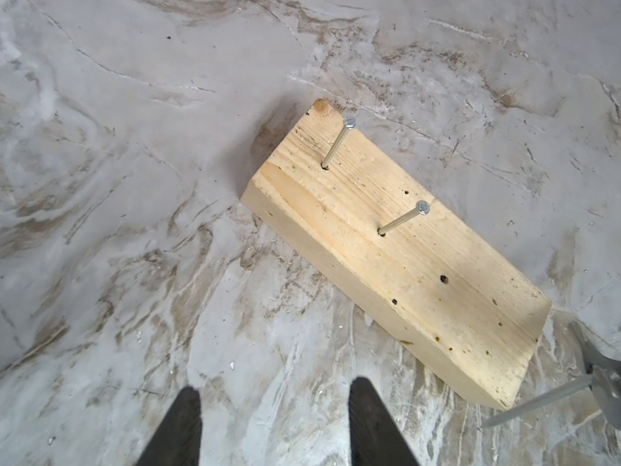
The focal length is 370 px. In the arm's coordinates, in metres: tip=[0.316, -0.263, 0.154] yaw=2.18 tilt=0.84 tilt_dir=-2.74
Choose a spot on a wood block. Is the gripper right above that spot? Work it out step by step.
Wood block: at (425, 269)
Where the gripper would land: (210, 367)
Offset right in the image ≈ 0.127 m
Offset up in the image ≈ 0.053 m
Image right, in the arm's axes = (cos(yaw), sin(yaw)) = (cos(2.18), sin(2.18)) = (-0.572, 0.820)
Image up, in the arm's axes = (-sin(yaw), cos(yaw)) = (-0.820, -0.572)
Move = offset right × image right + offset up × image up = 0.127 × (-0.572, 0.820) + 0.053 × (-0.820, -0.572) = (-0.116, 0.074) m
New position = tip + move = (0.316, -0.263) + (-0.116, 0.074) = (0.200, -0.189) m
Length of the move = √((-0.116)² + 0.074²) = 0.138 m
Lined up (within 0.02 m)? 0.138 ≥ 0.02, so no
